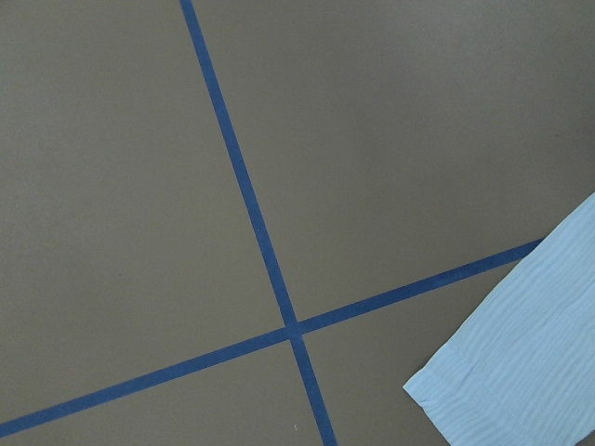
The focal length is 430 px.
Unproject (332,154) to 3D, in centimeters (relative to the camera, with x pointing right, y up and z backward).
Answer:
(2.8, 5.8, -35.5)

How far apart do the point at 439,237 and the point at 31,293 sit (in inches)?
12.85

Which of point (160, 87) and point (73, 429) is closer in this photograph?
point (73, 429)

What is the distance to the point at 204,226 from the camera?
0.348m

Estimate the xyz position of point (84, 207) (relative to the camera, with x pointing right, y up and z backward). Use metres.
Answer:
(-0.174, 0.015, -0.352)

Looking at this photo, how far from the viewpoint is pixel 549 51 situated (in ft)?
1.200

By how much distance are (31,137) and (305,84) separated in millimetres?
235

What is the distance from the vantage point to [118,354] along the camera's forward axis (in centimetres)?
33.3

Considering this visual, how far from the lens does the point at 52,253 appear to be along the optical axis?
0.346 metres

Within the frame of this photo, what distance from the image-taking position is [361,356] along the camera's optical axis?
1.083ft

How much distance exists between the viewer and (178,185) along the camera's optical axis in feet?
1.159

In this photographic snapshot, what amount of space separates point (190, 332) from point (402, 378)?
166 mm

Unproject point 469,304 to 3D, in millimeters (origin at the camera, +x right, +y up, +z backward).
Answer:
(133, -61, -335)

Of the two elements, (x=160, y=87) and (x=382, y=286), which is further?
(x=160, y=87)

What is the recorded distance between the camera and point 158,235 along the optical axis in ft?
1.139

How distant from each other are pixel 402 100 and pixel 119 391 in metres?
0.323

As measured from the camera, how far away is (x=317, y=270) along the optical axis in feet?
1.118

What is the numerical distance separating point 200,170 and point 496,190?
0.790ft

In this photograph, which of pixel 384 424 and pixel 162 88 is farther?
pixel 162 88

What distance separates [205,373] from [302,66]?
0.262 meters

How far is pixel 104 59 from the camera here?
1.221ft
